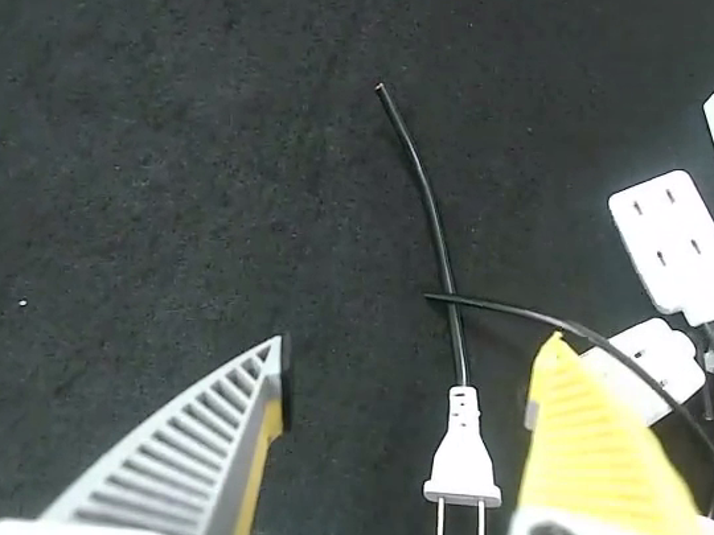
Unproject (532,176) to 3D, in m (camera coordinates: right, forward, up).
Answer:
(0.073, 0.256, 0.038)

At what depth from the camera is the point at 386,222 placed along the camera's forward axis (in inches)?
9.46

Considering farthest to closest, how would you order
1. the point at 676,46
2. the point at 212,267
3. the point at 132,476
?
the point at 676,46
the point at 212,267
the point at 132,476

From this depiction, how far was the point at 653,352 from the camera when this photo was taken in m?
0.216

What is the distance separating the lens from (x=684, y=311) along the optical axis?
22.7cm

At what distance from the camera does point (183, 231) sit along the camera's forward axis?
0.227m

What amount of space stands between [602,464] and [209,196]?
0.582 feet

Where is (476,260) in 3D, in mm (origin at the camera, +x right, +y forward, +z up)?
(47, 240, 3)

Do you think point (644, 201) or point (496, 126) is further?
point (496, 126)

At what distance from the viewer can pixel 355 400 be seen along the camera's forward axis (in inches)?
8.52

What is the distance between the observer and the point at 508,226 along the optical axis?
0.247 meters

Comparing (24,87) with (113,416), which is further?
(24,87)

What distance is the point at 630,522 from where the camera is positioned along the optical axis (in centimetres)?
8.3

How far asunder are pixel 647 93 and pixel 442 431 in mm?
180

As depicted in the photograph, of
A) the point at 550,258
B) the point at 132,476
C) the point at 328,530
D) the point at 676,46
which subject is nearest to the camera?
the point at 132,476

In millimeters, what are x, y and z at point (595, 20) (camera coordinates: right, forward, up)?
(112, 288, 117)

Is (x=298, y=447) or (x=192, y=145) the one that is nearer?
(x=298, y=447)

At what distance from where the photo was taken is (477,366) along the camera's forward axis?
0.227 meters

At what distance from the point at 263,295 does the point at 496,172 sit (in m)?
0.110

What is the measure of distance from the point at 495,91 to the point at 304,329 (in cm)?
13.6

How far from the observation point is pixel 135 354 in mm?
211

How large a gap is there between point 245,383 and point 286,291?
110mm
